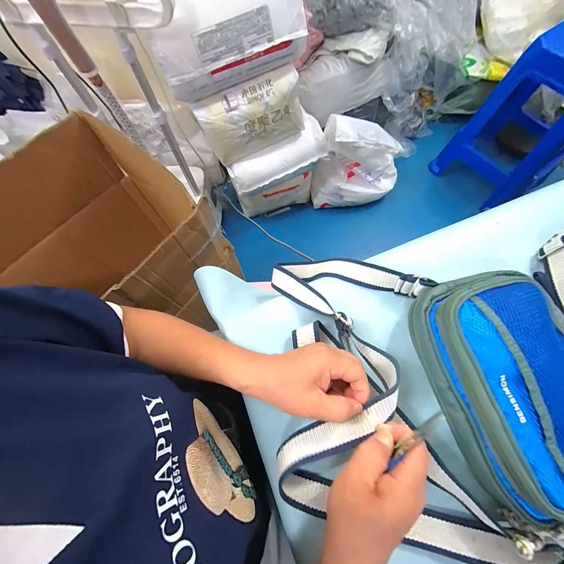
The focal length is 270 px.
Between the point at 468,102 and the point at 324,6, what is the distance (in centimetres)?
87.7

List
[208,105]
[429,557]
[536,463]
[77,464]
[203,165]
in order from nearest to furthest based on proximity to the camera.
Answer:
[77,464] < [536,463] < [429,557] < [208,105] < [203,165]

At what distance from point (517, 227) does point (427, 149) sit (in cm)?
109.2

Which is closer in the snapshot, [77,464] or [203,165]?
[77,464]

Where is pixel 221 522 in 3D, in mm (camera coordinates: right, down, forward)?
(-50, 198, 218)

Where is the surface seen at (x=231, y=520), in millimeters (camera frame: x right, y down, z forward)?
(-43, 205, 228)

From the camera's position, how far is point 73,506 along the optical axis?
0.491ft

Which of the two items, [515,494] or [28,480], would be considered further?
[515,494]

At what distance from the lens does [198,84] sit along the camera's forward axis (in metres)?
0.697

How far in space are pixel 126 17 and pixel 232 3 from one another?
1.175 feet

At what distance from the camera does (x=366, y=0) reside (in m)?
0.864

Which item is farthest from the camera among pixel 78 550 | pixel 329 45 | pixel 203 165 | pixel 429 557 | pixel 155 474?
pixel 203 165

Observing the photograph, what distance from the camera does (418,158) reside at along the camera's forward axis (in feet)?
4.309

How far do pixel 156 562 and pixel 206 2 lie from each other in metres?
1.076

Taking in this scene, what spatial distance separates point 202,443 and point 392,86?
133.7 cm

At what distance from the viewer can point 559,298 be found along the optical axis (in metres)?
0.322

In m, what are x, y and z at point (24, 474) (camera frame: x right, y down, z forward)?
(-0.140, 0.104, 0.144)

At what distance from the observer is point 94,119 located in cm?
54.7

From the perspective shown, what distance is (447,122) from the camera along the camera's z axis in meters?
1.386

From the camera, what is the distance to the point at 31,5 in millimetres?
476

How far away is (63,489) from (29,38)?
83.4cm

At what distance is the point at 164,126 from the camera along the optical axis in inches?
28.18

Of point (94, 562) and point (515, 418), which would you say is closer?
point (94, 562)
